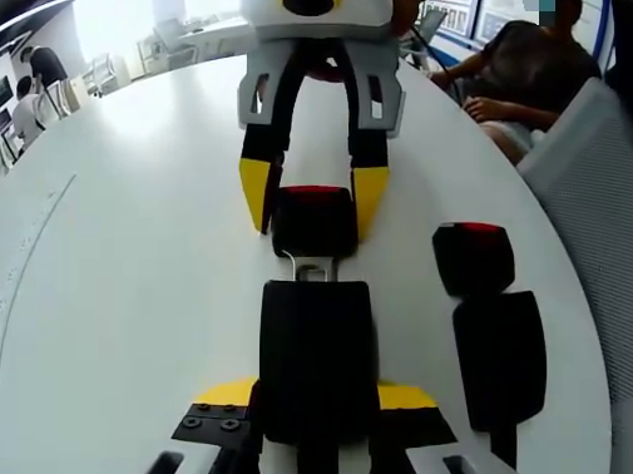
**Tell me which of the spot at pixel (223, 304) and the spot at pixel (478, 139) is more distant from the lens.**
the spot at pixel (478, 139)

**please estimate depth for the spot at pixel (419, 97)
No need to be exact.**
35 centimetres

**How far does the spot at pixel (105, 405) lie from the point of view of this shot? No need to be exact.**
10 centimetres

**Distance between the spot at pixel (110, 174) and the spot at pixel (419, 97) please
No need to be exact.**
44 centimetres

